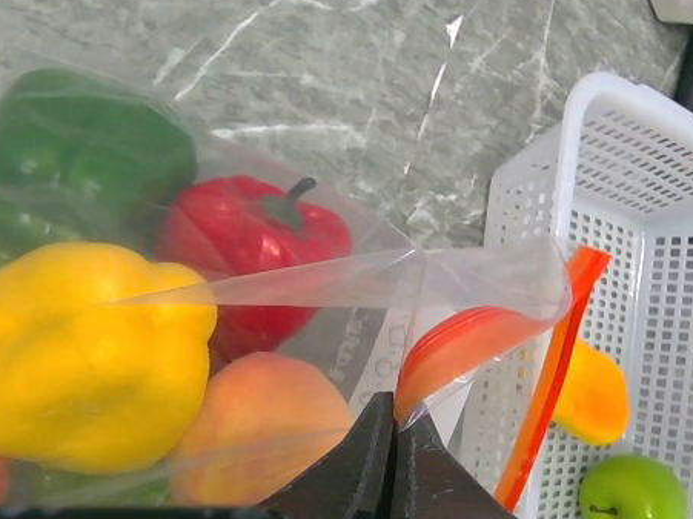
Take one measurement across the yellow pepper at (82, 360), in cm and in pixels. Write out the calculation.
Physical size ≈ 7.7 cm
Edge pixels: (66, 468), (100, 245)
Size in pixels = sqrt((100 - 66)^2 + (468 - 245)^2) = 226 px
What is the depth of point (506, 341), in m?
0.137
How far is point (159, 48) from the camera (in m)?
0.295
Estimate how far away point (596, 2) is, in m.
0.495
